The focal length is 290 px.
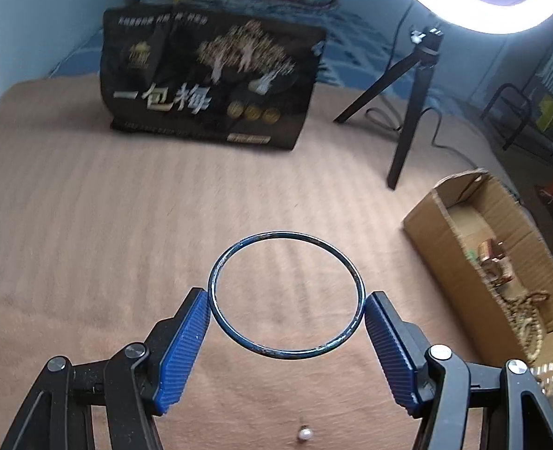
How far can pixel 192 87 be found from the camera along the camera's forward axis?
265 millimetres

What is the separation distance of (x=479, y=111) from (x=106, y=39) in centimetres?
231.1

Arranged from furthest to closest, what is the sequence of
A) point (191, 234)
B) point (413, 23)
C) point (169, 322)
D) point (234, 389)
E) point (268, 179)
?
point (413, 23) > point (268, 179) > point (191, 234) > point (234, 389) > point (169, 322)

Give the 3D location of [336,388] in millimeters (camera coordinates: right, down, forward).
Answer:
(44, 122, 186)

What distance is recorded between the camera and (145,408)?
5.5 cm

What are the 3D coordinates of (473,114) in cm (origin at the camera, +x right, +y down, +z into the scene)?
(135.1, -75.8, 152.9)

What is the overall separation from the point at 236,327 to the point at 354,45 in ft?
2.793

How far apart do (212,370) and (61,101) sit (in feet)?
1.332

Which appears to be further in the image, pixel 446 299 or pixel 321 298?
pixel 446 299

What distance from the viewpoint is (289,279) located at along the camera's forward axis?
0.233 m

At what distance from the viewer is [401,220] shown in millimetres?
302

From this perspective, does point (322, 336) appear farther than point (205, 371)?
Yes

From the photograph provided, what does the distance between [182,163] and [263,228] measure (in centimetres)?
11.3

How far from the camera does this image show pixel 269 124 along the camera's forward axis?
0.295 meters

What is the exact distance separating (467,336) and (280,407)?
0.651 feet

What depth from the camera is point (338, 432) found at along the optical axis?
165 millimetres

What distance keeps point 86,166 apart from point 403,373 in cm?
31.9

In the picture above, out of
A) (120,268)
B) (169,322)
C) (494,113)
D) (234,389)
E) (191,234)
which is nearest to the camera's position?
(169,322)

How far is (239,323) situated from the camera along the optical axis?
0.666 feet

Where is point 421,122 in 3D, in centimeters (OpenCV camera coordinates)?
(27.3, -19.5, 47.0)

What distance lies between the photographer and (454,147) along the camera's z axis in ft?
1.464

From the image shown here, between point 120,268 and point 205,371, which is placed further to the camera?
point 120,268

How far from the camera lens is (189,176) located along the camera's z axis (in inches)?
10.79
